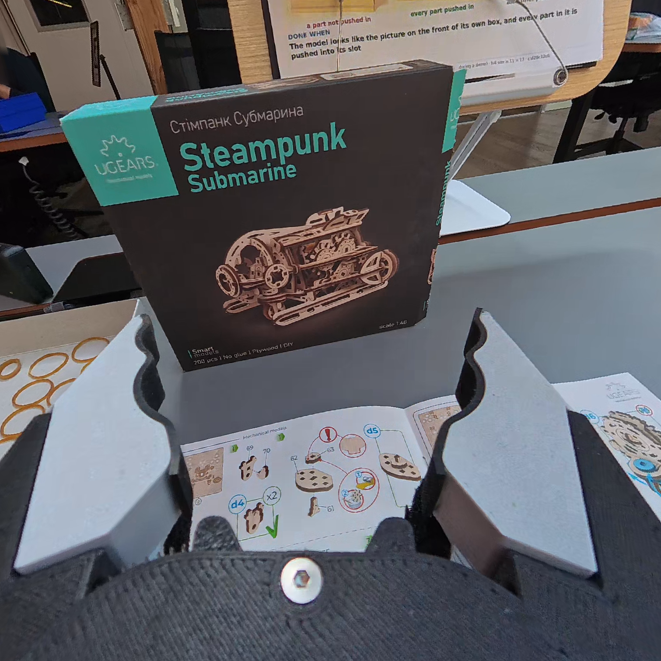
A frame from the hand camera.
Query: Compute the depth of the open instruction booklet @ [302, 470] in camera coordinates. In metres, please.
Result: 0.192
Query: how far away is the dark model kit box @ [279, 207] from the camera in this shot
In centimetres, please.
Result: 20.1
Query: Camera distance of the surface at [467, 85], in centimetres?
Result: 30.3
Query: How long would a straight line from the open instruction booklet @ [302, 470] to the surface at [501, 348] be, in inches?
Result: 5.1
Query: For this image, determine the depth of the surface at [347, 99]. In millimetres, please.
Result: 176
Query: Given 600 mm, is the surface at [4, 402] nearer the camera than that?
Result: Yes
